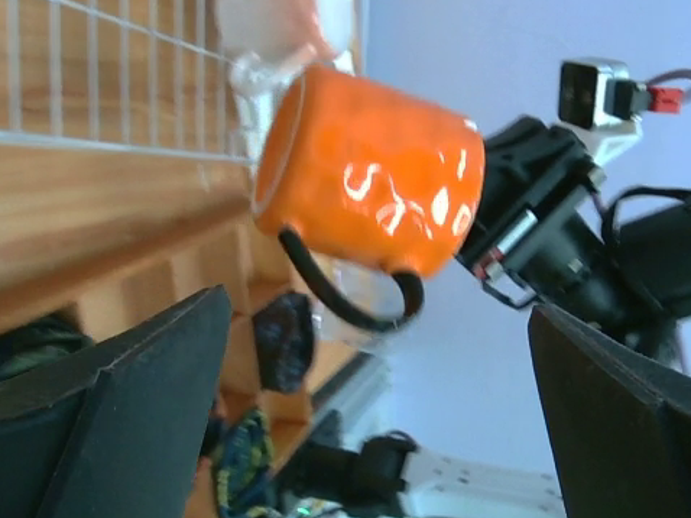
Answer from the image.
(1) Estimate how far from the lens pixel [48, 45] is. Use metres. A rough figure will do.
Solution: 0.38 metres or so.
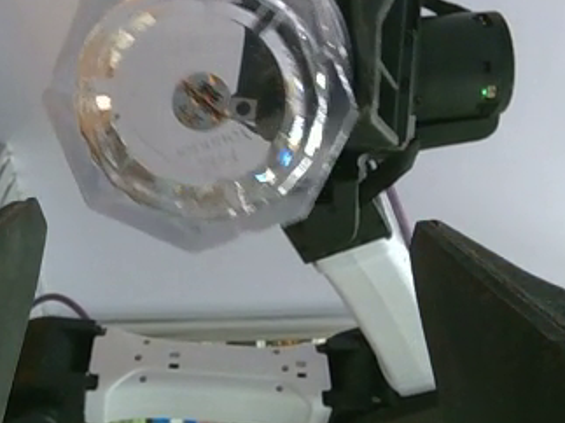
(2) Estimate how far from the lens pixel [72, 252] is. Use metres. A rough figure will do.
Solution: 0.89 metres or so.
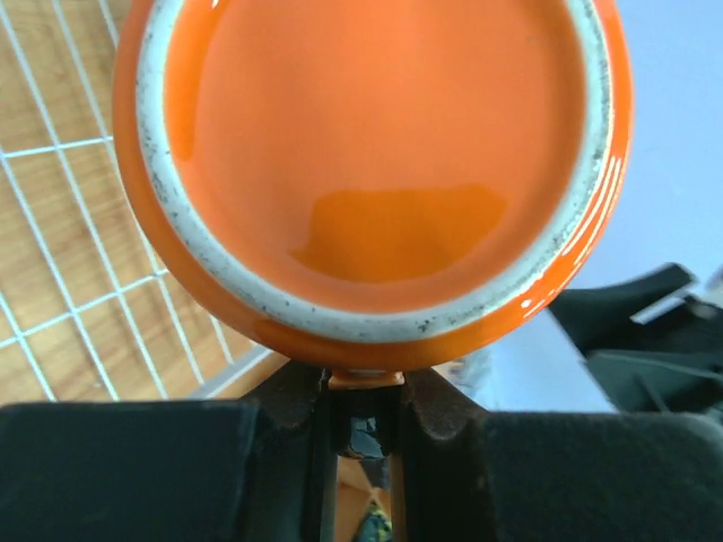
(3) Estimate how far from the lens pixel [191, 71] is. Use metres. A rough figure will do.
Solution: 0.09 metres or so.
